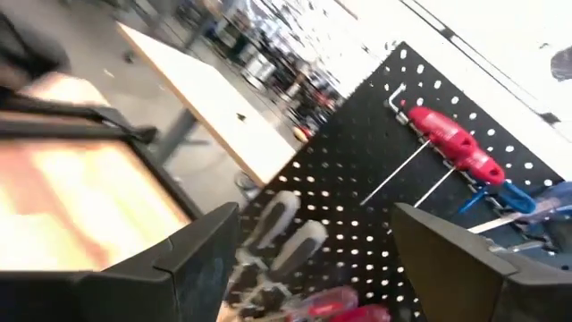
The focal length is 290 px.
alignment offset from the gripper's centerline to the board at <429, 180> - 147 millimeters to the right, 75 millimeters down.
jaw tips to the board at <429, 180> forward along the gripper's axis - 198 millimeters.
